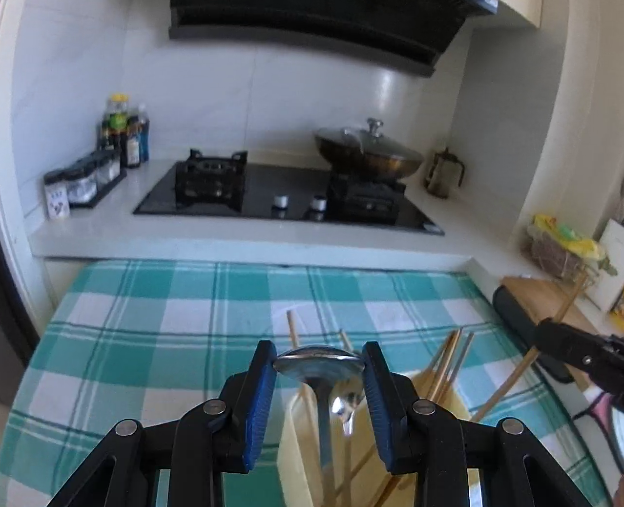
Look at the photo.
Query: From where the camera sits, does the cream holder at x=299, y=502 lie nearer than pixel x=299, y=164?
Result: Yes.
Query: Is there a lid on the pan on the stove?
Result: Yes, it has a lid.
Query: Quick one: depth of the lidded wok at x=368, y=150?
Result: 672 mm.
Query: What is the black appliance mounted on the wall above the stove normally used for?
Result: It is used to draw away smoke, steam and cooking smells.
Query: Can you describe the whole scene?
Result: A black gripper with blue pads is in a kitchen, close to a cream container of utensils and a table covered with a green-and-white checked cloth. Behind the table, a pale counter holds a black gas stove with a covered pan on it, along with bottles and jars to the left. A dark range hood hangs above the stove, and another dark mechanical part is visible at the right edge.
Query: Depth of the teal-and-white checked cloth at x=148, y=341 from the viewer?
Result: 373 mm.
